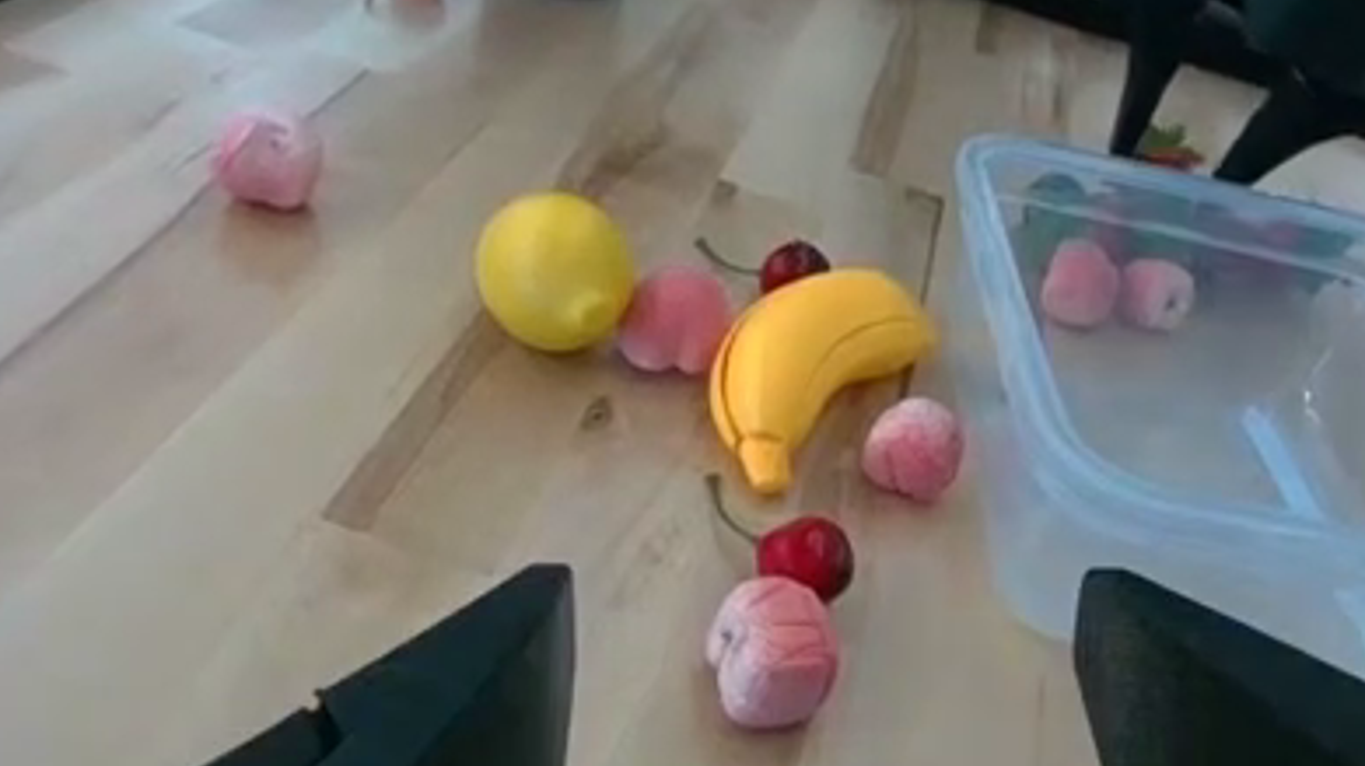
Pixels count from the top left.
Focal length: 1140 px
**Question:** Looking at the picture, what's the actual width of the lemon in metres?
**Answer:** I'd say 0.055 m.

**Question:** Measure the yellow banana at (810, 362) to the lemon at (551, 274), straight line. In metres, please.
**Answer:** It comes to 0.092 m.

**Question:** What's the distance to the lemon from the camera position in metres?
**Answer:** Close to 0.381 m.

